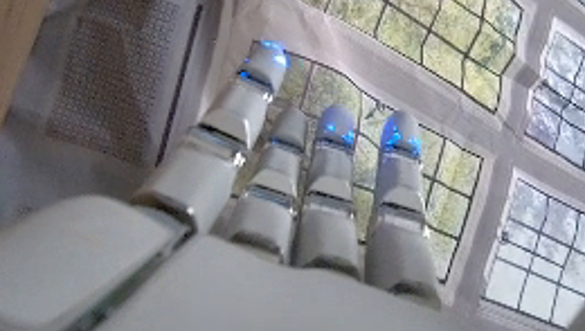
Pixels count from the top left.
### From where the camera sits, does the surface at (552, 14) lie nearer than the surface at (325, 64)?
no

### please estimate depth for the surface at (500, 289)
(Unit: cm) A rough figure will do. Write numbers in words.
sixty-six centimetres

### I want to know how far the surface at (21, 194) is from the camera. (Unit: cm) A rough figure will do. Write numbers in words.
fifty-nine centimetres

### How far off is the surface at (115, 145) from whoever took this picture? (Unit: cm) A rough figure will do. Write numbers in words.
fifty-eight centimetres

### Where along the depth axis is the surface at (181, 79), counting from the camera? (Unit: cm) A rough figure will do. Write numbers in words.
fifty-eight centimetres

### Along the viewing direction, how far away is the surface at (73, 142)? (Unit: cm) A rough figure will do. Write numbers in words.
fifty-nine centimetres

